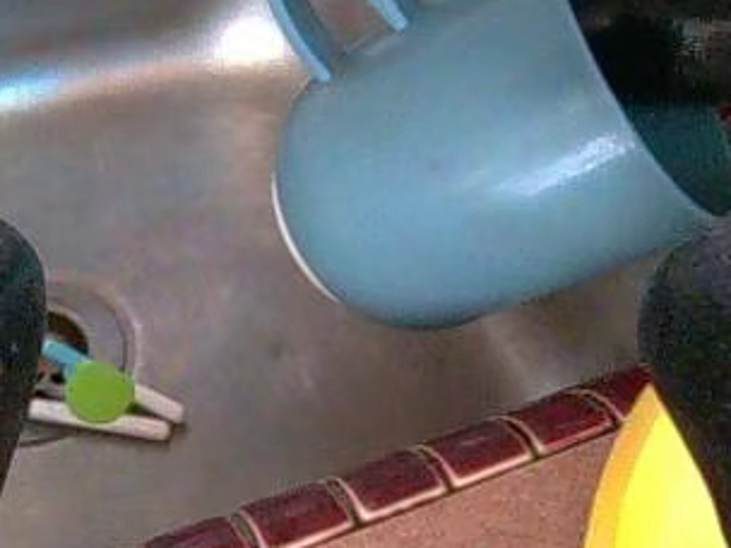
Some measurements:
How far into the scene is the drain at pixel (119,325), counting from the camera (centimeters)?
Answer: 38.7 cm
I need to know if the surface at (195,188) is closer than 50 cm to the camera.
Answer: yes
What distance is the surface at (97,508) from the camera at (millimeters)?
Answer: 344 mm
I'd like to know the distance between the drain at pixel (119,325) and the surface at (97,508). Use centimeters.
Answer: 7.6 cm
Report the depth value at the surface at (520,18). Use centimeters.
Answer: 20.2 cm
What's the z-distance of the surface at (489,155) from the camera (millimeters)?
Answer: 209 mm
